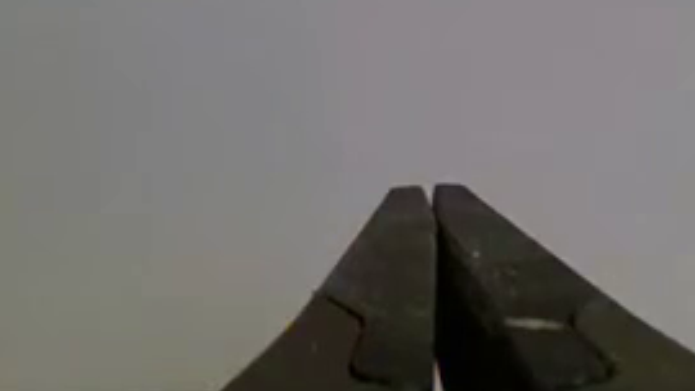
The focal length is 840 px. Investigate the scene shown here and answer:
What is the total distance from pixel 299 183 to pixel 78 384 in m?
0.067

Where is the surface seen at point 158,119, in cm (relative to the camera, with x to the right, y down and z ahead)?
(-4.2, -1.7, 18.4)

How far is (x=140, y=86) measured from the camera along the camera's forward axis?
0.181 m

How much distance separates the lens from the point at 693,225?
22.0 cm

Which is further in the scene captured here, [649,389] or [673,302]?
[673,302]

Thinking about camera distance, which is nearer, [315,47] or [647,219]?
[315,47]

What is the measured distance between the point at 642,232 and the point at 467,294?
151 mm

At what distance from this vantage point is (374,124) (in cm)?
19.5

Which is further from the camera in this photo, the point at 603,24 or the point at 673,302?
the point at 673,302

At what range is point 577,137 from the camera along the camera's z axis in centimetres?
20.8

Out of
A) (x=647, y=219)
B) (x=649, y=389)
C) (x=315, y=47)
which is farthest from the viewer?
(x=647, y=219)

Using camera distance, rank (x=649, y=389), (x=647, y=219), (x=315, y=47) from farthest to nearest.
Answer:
(x=647, y=219) → (x=315, y=47) → (x=649, y=389)

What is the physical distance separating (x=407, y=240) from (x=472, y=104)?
0.116 meters

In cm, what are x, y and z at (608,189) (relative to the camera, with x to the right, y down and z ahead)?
(6.6, -0.2, 21.3)

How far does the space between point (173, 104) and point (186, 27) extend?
0.017 m

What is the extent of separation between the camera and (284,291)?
19.9 centimetres

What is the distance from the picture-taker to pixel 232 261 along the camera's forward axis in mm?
195

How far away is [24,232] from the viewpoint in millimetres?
183

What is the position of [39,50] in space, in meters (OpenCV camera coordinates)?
(-0.065, -0.031, 0.175)

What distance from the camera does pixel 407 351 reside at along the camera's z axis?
0.222ft

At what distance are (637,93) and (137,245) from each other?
0.126 m

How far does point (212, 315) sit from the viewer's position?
196mm
